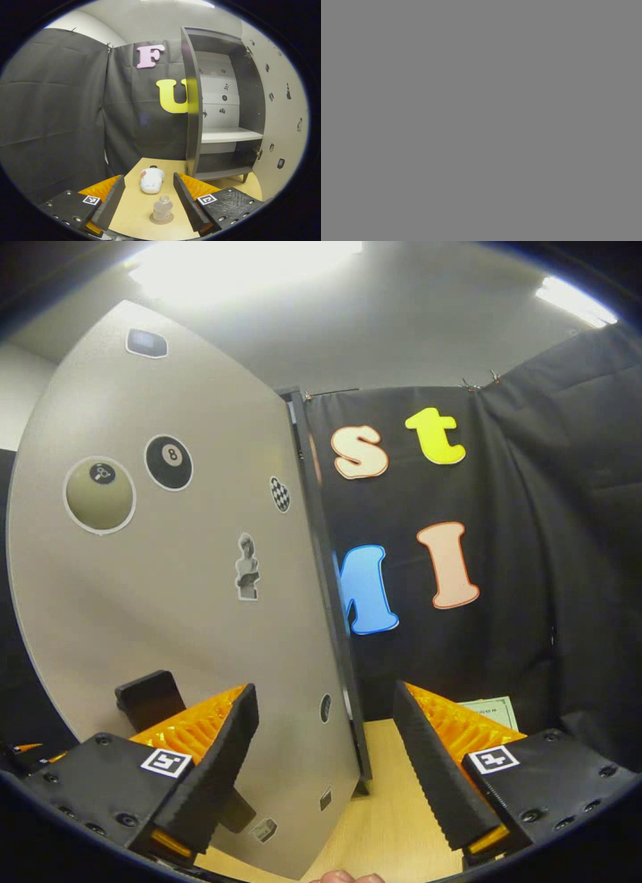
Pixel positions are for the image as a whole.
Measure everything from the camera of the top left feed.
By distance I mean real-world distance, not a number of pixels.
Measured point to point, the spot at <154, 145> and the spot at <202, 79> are 28.1 inches apart.
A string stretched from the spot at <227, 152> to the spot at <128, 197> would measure 28.1 inches.
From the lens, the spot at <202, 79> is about 25.5 inches away.
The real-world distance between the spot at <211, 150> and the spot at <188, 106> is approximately 15.2 inches.
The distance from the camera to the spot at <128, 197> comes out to 15.3 inches.
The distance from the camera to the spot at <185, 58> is 20.4 inches.
